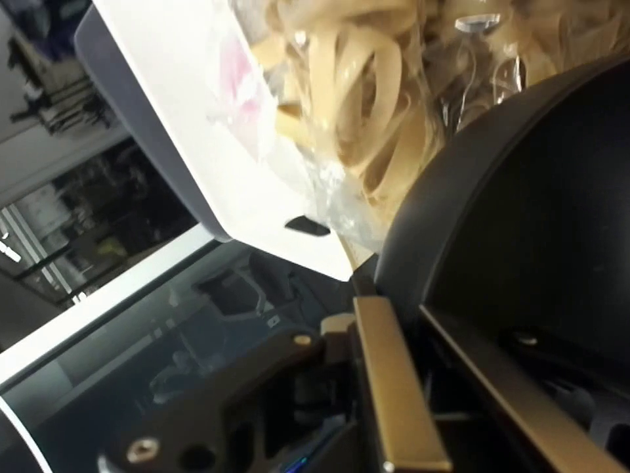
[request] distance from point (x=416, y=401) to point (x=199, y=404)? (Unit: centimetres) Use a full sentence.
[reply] Taking depth into account, point (x=416, y=401) and point (x=199, y=404) are 4.1 centimetres apart.
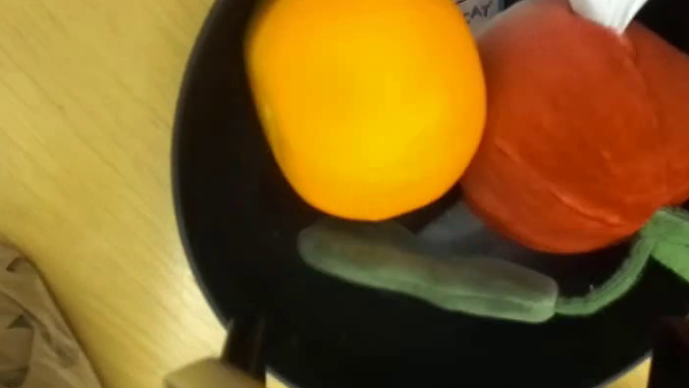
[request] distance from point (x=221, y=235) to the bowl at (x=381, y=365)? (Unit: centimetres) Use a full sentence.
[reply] Taking depth into account, point (x=221, y=235) and the bowl at (x=381, y=365) are 7.5 centimetres apart.
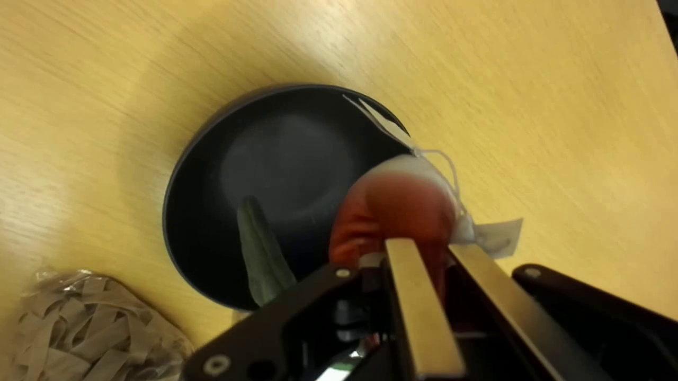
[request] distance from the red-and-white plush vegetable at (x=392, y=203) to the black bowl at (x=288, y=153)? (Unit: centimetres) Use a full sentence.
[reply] Taking depth into account, the red-and-white plush vegetable at (x=392, y=203) and the black bowl at (x=288, y=153) are 16.2 centimetres apart.
